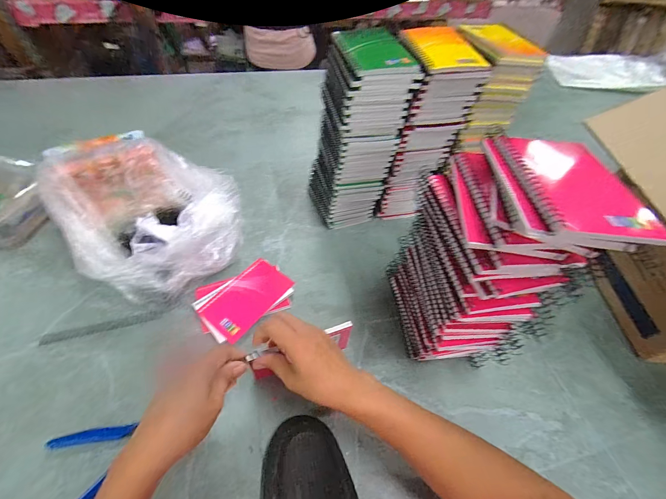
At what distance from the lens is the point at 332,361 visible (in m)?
0.308

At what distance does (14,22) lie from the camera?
149.5 centimetres

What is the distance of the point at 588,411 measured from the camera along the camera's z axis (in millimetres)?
402

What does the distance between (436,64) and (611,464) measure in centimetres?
55.1

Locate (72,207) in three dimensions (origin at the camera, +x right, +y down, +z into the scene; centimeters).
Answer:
(-39.2, -6.3, 45.0)

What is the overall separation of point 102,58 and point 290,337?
6.924 feet

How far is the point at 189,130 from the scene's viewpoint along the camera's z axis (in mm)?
749

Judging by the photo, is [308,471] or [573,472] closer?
[308,471]

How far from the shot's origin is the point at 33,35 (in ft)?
4.998

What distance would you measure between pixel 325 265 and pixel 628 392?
1.552ft

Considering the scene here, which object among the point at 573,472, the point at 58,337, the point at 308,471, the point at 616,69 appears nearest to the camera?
the point at 308,471

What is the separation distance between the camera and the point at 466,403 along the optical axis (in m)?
0.397

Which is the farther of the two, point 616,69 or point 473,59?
point 616,69

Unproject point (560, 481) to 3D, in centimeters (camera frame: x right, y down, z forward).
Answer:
(27.3, 27.9, 35.8)

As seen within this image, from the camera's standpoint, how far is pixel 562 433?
0.384m

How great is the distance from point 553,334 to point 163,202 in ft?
2.307

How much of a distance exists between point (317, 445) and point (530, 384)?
0.304 metres

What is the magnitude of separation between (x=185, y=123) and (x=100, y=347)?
0.581 metres

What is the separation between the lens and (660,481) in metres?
0.366

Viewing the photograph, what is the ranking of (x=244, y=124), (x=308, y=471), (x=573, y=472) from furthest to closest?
(x=244, y=124), (x=573, y=472), (x=308, y=471)

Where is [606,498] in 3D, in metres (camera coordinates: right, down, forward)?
(0.318, 0.289, 0.347)

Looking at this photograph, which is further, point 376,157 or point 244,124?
point 244,124

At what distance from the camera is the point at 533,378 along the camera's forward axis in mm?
420
